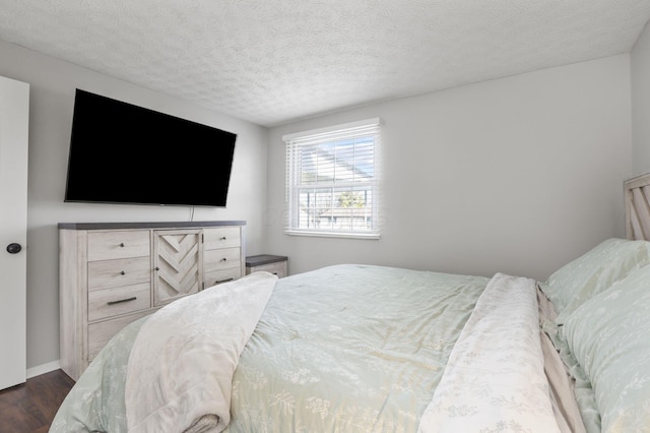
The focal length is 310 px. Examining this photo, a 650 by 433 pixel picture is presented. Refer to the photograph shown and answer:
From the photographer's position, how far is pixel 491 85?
2662 millimetres

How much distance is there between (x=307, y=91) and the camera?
295 centimetres

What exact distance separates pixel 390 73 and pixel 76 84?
2.55 m

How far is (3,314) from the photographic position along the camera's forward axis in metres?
2.04

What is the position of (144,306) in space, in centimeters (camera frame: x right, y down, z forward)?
(-144, 72, 247)

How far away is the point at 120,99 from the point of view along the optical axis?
271cm

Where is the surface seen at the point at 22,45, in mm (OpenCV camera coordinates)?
(-2154, -1220, 2197)

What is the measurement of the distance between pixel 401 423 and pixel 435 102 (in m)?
2.84

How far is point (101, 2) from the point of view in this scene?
1.74 meters

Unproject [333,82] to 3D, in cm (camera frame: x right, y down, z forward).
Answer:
(8, -119, 276)

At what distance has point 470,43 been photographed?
212cm

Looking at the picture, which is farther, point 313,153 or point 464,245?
point 313,153

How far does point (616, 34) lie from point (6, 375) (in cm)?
461

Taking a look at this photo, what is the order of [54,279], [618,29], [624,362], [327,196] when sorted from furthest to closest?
[327,196]
[54,279]
[618,29]
[624,362]

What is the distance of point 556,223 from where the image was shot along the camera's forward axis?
242 centimetres

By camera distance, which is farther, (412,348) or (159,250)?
(159,250)

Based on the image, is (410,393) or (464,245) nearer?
(410,393)

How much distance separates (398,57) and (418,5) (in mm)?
565

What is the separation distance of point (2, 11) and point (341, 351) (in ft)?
8.83

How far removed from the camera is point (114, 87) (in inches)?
105

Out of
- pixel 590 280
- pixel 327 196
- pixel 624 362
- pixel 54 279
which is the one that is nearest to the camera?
pixel 624 362

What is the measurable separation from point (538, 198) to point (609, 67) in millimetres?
1049

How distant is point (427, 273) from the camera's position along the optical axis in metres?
2.39
